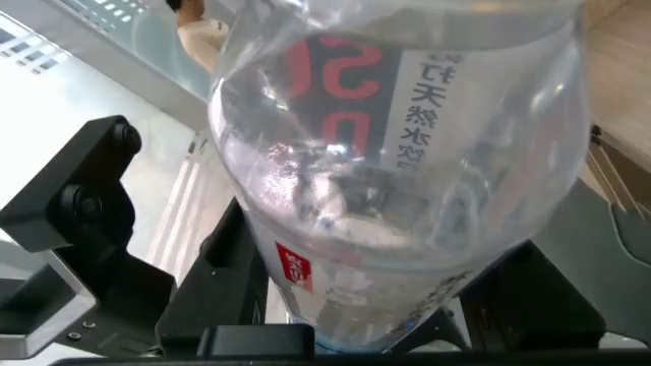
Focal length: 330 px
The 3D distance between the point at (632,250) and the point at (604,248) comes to 7 centimeters.
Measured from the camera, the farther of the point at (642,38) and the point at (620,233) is the point at (620,233).
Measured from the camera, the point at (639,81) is 58 centimeters away.
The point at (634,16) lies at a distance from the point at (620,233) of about 73 centimeters.
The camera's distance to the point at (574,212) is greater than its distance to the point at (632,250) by 18 centimeters.
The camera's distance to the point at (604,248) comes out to 107 centimeters.
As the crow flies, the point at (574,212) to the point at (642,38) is 77 centimeters.
